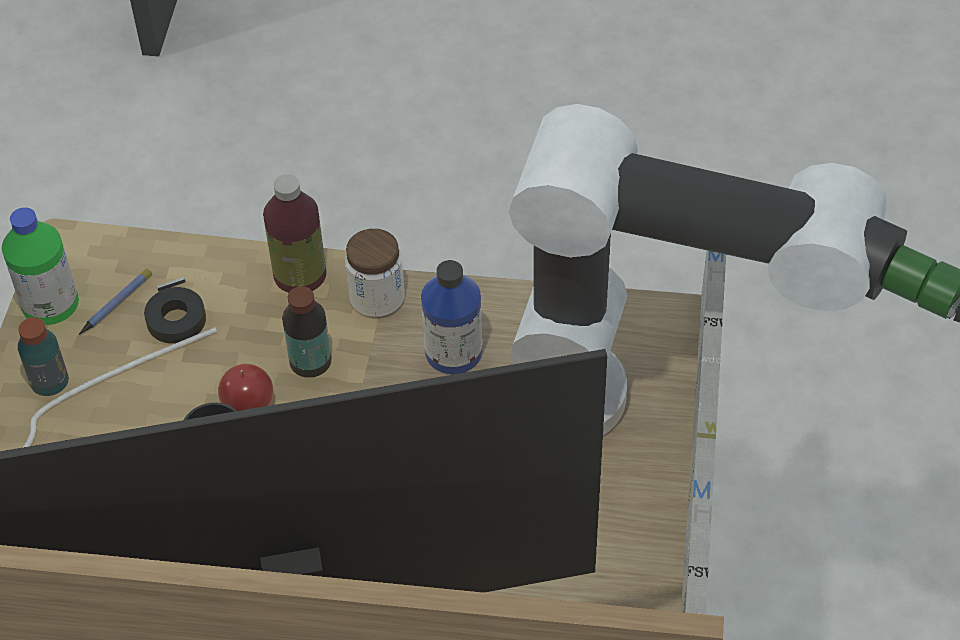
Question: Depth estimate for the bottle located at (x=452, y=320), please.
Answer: Roughly 2.15 metres

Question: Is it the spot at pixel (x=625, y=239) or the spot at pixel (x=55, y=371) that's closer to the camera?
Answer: The spot at pixel (x=55, y=371)

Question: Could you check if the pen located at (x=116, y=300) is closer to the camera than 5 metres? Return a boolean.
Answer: True

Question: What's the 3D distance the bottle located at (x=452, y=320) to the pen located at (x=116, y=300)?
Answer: Roughly 0.44 metres

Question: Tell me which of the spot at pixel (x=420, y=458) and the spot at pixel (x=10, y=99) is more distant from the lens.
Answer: The spot at pixel (x=10, y=99)

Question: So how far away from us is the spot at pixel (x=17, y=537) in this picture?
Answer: Roughly 1.66 metres

